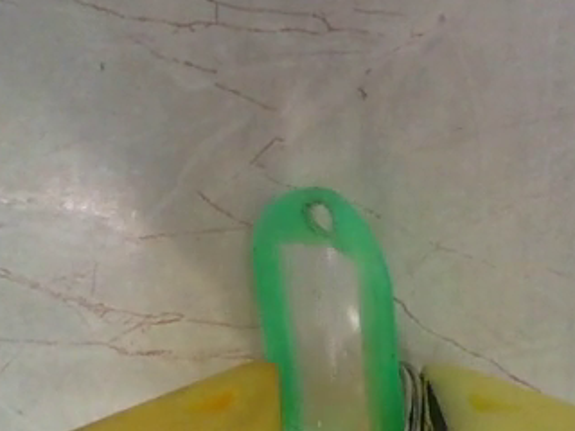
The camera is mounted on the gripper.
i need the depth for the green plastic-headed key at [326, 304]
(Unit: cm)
Approximately 8.9 cm.

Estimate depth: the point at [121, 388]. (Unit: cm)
Approximately 10.4 cm.

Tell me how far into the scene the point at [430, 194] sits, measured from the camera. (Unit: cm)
Approximately 8.9 cm.

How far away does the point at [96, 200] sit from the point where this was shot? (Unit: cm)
Approximately 9.2 cm.

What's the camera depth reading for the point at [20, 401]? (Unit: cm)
Approximately 10.6 cm.

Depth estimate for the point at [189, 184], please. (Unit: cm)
Approximately 9.0 cm.

